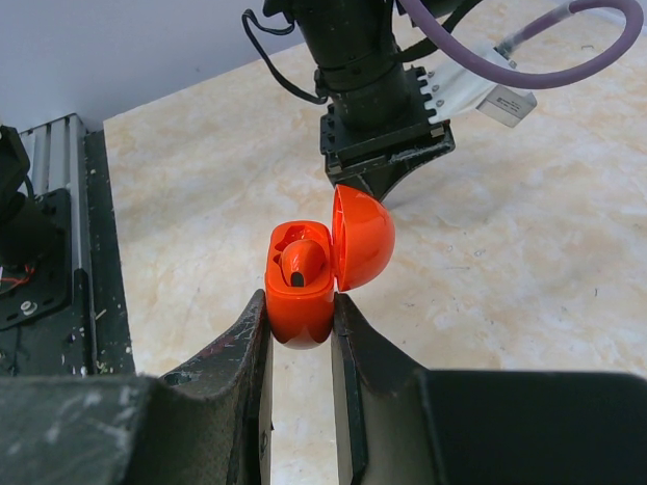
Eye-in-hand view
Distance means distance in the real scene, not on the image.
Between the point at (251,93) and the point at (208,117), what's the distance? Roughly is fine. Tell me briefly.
Just about 74 mm.
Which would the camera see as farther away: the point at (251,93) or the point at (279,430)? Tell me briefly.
Probably the point at (251,93).
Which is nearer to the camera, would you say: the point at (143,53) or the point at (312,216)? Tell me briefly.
The point at (312,216).
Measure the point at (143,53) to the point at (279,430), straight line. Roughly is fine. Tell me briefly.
Around 615 mm.
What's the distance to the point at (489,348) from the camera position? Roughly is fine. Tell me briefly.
About 302 mm.
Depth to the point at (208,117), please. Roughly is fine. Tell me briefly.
Roughly 581 mm.
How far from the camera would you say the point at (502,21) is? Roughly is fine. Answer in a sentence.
The camera is 611 mm from the point at (502,21).
